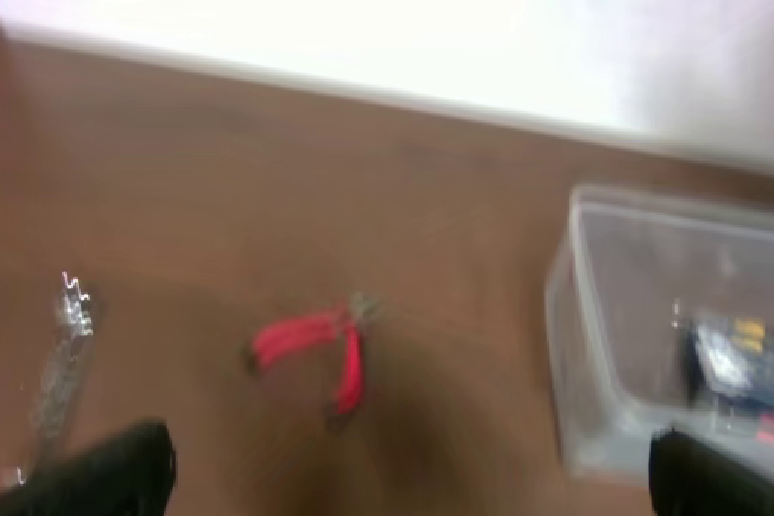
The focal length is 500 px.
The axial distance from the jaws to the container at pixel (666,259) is 0.30 m.
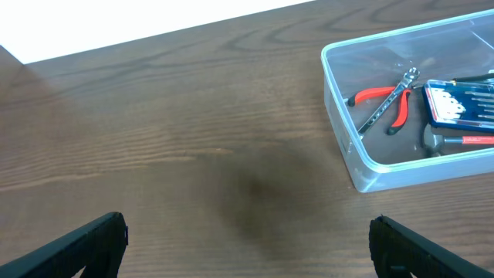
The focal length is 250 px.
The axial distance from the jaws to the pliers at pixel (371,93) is 0.30 m.
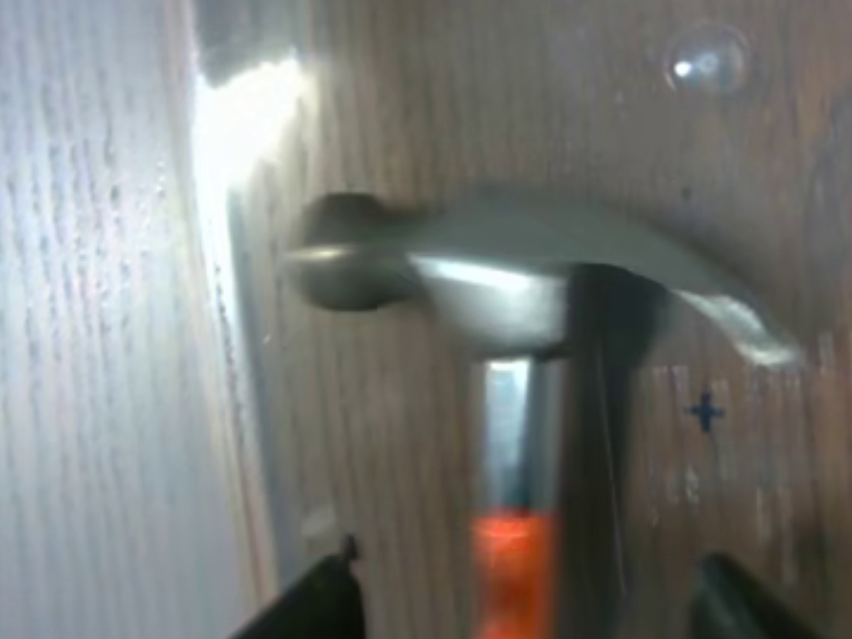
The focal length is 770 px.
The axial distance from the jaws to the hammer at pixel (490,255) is 0.03 m.
